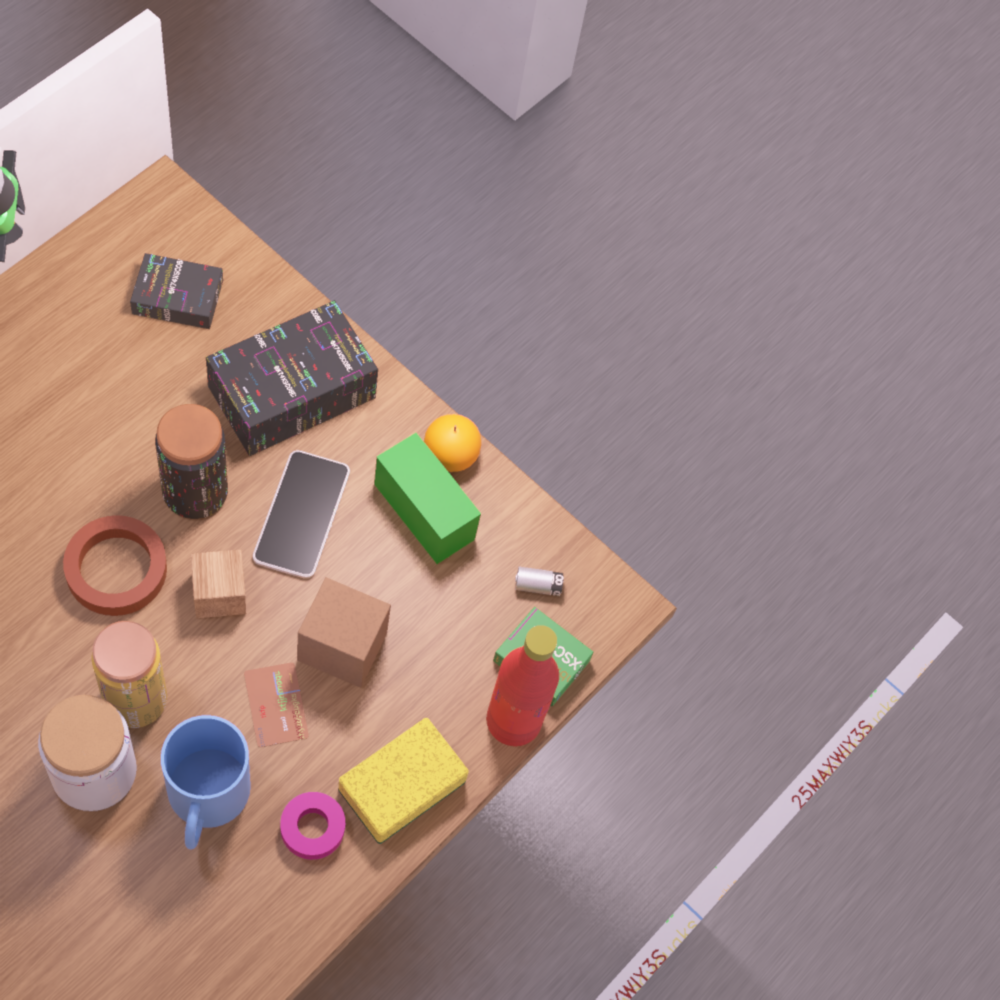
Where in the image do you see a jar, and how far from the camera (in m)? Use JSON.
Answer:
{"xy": [192, 461], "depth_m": 1.847}

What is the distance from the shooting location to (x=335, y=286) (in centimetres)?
306.3

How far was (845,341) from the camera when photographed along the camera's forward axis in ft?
10.25

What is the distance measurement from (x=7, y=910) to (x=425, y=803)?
16.71 inches

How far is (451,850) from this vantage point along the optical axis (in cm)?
265.6

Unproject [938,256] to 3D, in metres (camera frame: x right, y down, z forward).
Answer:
(0.790, -0.438, 3.225)

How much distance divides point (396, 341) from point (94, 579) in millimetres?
1186

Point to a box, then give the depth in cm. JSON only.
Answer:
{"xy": [343, 632], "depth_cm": 184.3}

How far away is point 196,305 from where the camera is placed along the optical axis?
2055 mm

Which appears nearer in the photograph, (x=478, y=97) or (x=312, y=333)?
(x=312, y=333)

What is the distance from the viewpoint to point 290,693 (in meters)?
1.89

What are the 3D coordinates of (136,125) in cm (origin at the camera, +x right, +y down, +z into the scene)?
(-42.3, -43.5, 208.3)

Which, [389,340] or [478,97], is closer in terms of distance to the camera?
[389,340]

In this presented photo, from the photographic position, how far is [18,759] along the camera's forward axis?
6.010ft

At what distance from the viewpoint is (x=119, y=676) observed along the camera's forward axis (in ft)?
5.67

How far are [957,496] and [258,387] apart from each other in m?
1.47

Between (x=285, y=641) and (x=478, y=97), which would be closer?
(x=285, y=641)

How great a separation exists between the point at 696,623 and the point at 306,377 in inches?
42.33

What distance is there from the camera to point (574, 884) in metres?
2.65
